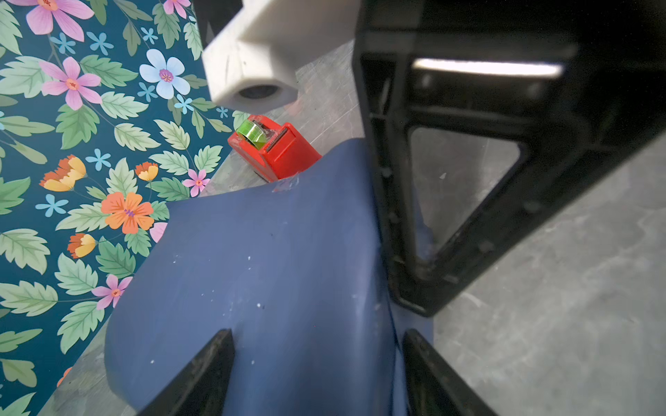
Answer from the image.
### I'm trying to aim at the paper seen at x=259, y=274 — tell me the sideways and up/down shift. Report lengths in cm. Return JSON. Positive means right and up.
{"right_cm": -2.8, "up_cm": 1.0}

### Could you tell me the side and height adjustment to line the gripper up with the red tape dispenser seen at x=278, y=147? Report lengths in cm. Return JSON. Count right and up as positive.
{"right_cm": -4.1, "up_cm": 3.3}

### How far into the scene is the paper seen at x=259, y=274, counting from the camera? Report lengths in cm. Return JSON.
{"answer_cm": 11.4}

